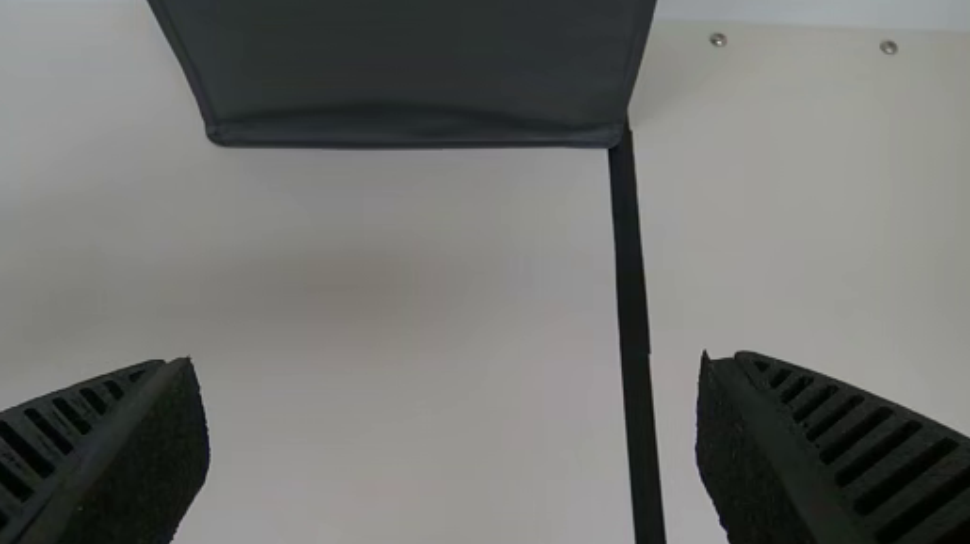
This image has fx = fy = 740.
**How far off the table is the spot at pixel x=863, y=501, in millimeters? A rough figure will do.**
352 mm

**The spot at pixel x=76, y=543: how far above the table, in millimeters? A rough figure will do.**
348 mm

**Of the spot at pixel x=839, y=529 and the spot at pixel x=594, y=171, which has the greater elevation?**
the spot at pixel x=839, y=529

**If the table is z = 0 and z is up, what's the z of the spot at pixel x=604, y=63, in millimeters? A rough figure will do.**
81 mm

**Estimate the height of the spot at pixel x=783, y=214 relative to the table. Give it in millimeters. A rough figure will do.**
0 mm

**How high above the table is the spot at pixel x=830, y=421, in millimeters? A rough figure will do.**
343 mm

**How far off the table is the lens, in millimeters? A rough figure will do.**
432 mm

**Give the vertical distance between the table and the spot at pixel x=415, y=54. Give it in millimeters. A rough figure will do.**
91 mm

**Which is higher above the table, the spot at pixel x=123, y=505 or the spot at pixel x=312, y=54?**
the spot at pixel x=123, y=505

